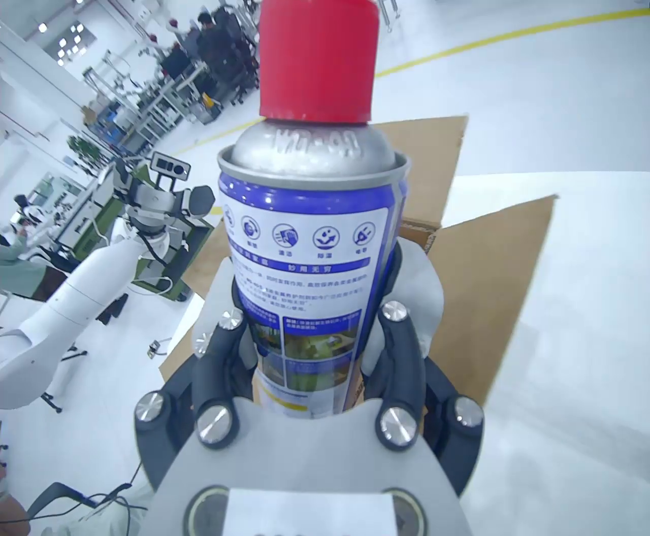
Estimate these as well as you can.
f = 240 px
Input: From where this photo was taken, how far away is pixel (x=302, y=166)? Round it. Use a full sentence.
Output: The camera sees pixel (x=302, y=166) at a depth of 6 centimetres.
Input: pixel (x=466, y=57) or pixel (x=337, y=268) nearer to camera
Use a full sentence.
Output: From the camera's viewpoint, the closer of pixel (x=466, y=57) and pixel (x=337, y=268) is pixel (x=337, y=268).
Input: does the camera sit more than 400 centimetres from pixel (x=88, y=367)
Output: No.
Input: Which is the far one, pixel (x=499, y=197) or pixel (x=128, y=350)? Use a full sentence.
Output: When pixel (x=499, y=197) and pixel (x=128, y=350) are compared by camera distance, the farther is pixel (x=128, y=350).
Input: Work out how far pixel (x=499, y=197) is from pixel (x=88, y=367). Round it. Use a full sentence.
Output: The distance of pixel (x=499, y=197) from pixel (x=88, y=367) is about 324 centimetres.
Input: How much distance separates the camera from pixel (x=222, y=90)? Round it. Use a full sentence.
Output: The camera's distance to pixel (x=222, y=90) comes out to 388 centimetres.
